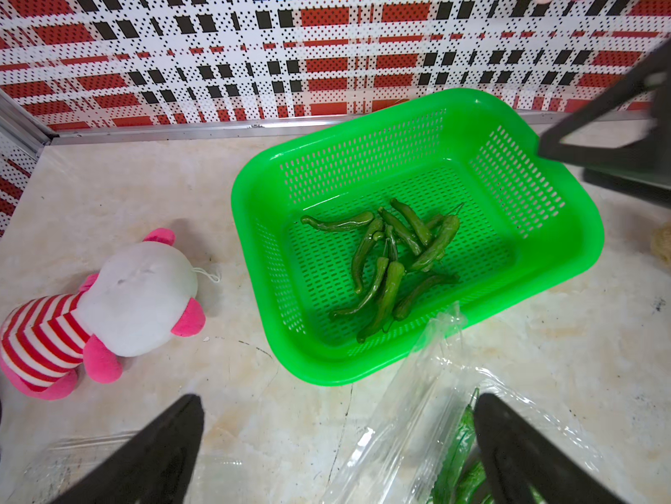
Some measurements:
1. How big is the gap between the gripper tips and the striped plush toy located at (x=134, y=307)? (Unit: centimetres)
29.0
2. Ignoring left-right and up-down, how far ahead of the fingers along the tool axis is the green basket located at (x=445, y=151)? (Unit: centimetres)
40.5
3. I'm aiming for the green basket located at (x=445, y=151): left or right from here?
right
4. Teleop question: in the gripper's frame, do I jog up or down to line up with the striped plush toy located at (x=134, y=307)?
down
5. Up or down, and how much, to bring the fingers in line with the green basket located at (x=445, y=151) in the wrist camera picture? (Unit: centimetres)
1.5 up
